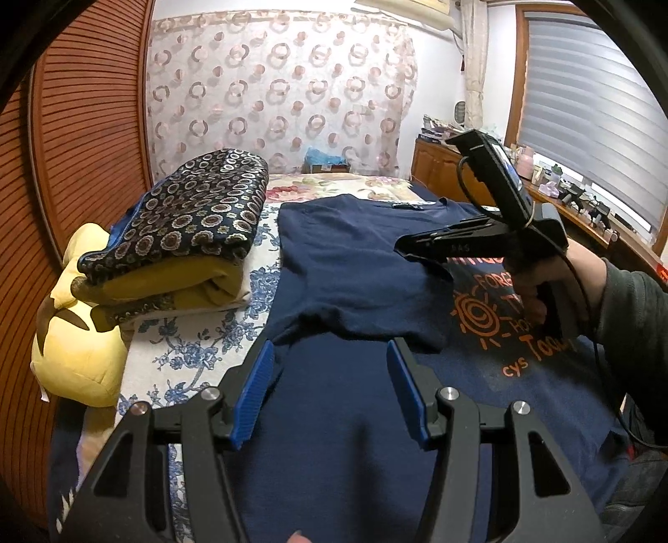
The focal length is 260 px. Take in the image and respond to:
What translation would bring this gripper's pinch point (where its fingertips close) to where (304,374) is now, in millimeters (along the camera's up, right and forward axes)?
(-27, -17, 27)

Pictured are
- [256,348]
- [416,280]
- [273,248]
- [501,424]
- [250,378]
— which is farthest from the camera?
[273,248]

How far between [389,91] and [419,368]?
2.357 metres

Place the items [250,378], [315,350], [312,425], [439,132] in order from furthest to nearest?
1. [439,132]
2. [315,350]
3. [312,425]
4. [250,378]

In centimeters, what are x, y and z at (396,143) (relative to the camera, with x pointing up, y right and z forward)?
(122.4, 59.6, 205.6)

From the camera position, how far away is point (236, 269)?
0.581ft

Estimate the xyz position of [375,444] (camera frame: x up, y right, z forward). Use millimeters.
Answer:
(-94, 25, 123)

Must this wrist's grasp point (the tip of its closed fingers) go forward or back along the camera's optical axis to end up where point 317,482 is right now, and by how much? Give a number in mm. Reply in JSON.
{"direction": "back", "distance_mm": 29}

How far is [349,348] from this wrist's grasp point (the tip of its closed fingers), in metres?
0.052

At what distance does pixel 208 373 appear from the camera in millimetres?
155

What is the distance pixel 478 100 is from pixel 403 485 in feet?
8.303

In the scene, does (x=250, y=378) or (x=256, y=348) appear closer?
(x=250, y=378)

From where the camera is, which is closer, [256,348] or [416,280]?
[256,348]

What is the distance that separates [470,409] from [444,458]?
0.85 inches

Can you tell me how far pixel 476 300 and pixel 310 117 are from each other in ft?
6.782

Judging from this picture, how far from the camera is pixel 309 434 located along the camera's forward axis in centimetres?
12.5

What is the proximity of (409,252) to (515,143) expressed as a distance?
2.144 m

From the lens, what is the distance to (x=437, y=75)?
1700 millimetres

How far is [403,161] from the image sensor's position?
7.264 ft

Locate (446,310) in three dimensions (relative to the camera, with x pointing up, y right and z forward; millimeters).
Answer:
(-29, 104, 217)

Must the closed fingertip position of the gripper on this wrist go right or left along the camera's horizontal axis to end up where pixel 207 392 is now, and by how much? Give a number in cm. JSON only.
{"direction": "left", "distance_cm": 4.0}

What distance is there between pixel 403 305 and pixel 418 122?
2.445 m

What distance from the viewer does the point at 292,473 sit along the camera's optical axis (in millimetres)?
104

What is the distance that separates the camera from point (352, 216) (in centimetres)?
34.5

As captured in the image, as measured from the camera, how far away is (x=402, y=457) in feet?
0.379

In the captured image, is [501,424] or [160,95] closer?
[501,424]

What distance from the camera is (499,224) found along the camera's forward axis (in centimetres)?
17.6
